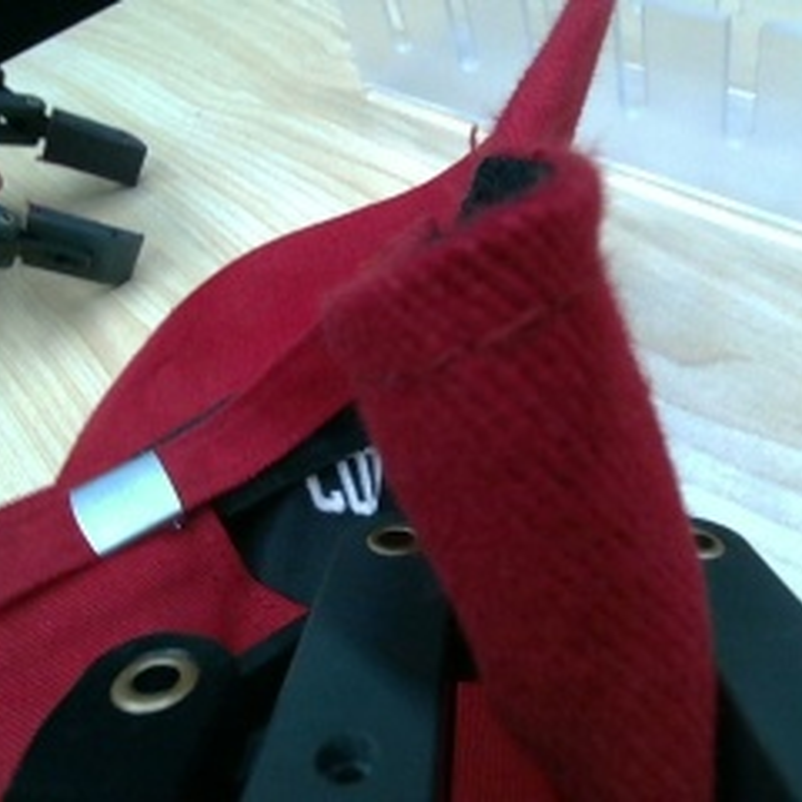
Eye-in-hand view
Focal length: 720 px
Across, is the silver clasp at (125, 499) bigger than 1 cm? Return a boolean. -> True
